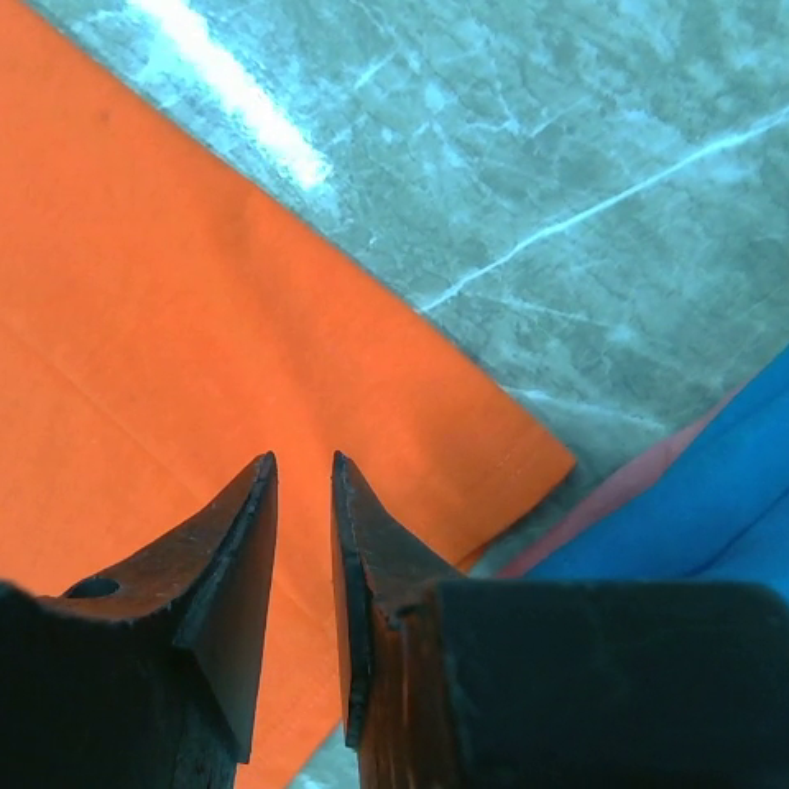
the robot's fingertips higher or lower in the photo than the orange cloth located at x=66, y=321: lower
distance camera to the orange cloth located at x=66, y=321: 0.232 m
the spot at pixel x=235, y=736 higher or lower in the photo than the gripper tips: lower
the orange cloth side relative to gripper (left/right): left
